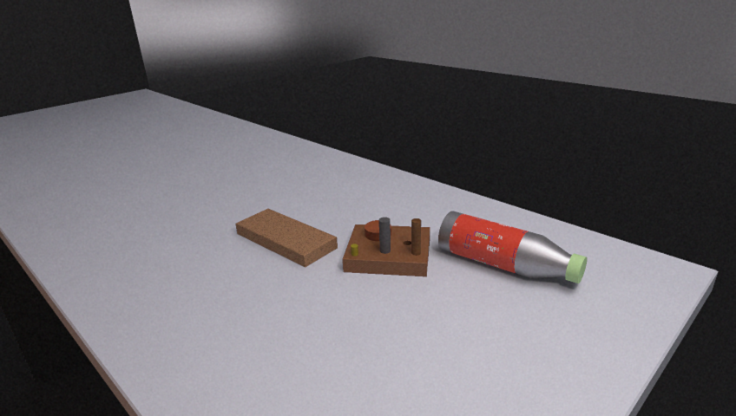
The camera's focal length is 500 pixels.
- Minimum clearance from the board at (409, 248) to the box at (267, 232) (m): 0.018
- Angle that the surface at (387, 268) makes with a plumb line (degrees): 0
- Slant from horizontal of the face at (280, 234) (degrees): 0
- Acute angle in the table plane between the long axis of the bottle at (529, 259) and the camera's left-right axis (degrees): 37
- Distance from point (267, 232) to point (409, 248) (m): 0.188
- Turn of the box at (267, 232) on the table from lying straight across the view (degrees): 41
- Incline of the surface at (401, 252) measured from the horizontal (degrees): 0
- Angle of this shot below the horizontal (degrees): 26
